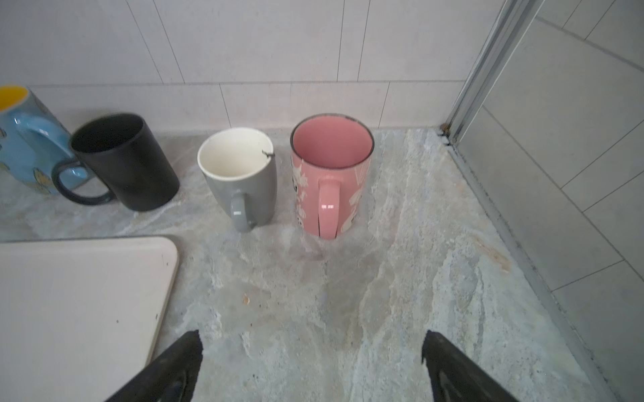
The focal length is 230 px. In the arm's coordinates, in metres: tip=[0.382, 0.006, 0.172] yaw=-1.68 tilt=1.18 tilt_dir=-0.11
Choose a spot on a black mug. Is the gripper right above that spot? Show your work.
Black mug: pixel (137, 155)
Where the gripper would land: (309, 389)
Error right in the picture: about -0.208 m
Error up in the picture: about 0.212 m
Picture right, in the arm's axes = (cos(yaw), sin(yaw)) = (cos(-1.68), sin(-1.68)) = (-0.109, -0.994)
Picture up, in the arm's axes = (-sin(yaw), cos(yaw)) = (0.994, -0.109)
Move = error right * picture right + error up * picture up = -0.208 * (-0.109, -0.994) + 0.212 * (0.994, -0.109) = (0.233, 0.184) m
New position = tip + move = (0.382, 0.006) + (0.233, 0.184) = (0.615, 0.190) m
Distance to move = sqrt(0.233^2 + 0.184^2) = 0.297 m
Lined up (within 0.02 m)? 0.297 >= 0.02, so no
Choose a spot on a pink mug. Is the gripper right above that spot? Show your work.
Pink mug: pixel (332, 141)
Where the gripper would land: (309, 389)
Error right in the picture: about 0.029 m
Error up in the picture: about 0.220 m
Picture right, in the arm's axes = (cos(yaw), sin(yaw)) = (cos(-1.68), sin(-1.68)) = (-0.109, -0.994)
Picture up, in the arm's axes = (-sin(yaw), cos(yaw)) = (0.994, -0.109)
Move = error right * picture right + error up * picture up = 0.029 * (-0.109, -0.994) + 0.220 * (0.994, -0.109) = (0.216, -0.053) m
New position = tip + move = (0.382, 0.006) + (0.216, -0.053) = (0.598, -0.047) m
Distance to move = sqrt(0.216^2 + (-0.053)^2) = 0.222 m
Lined up (within 0.02 m)? 0.222 >= 0.02, so no
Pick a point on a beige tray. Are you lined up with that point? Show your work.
Beige tray: pixel (84, 292)
Where the gripper would land: (309, 389)
Error right in the picture: about -0.257 m
Error up in the picture: about 0.087 m
Picture right, in the arm's axes = (cos(yaw), sin(yaw)) = (cos(-1.68), sin(-1.68)) = (-0.109, -0.994)
Picture up, in the arm's axes = (-sin(yaw), cos(yaw)) = (0.994, -0.109)
Move = error right * picture right + error up * picture up = -0.257 * (-0.109, -0.994) + 0.087 * (0.994, -0.109) = (0.114, 0.246) m
New position = tip + move = (0.382, 0.006) + (0.114, 0.246) = (0.496, 0.252) m
Distance to move = sqrt(0.114^2 + 0.246^2) = 0.271 m
Lined up (within 0.02 m)? 0.271 >= 0.02, so no
